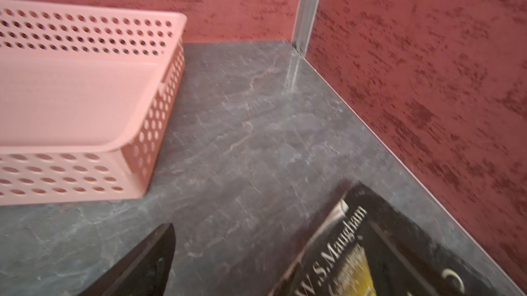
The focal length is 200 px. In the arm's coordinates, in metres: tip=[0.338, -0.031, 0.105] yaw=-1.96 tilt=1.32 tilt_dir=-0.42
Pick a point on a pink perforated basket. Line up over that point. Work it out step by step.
Pink perforated basket: pixel (83, 68)
Going straight down, the gripper lands at: (256, 289)
Offset right in the image ≈ -0.289 m
Offset up in the image ≈ 0.254 m
Image right, in the arm's axes = (cos(yaw), sin(yaw)) = (cos(-1.96), sin(-1.96)) = (-0.379, -0.925)
Image up, in the arm's axes = (-sin(yaw), cos(yaw)) = (0.925, -0.379)
Move = offset right × image right + offset up × image up = -0.289 × (-0.379, -0.925) + 0.254 × (0.925, -0.379) = (0.344, 0.171) m
New position = tip + move = (0.338, -0.031) + (0.344, 0.171) = (0.682, 0.140) m
Length of the move = √(0.344² + 0.171²) = 0.384 m
Already lined up (within 0.02 m)? 0.384 ≥ 0.02, so no
